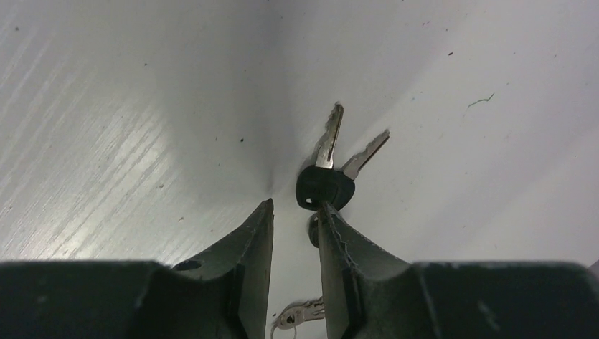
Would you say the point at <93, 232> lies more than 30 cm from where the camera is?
no

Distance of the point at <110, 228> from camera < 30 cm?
yes

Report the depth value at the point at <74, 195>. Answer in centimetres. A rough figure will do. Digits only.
12

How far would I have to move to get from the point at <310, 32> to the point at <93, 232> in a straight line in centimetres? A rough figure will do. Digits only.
13

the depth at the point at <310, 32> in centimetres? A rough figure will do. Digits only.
12

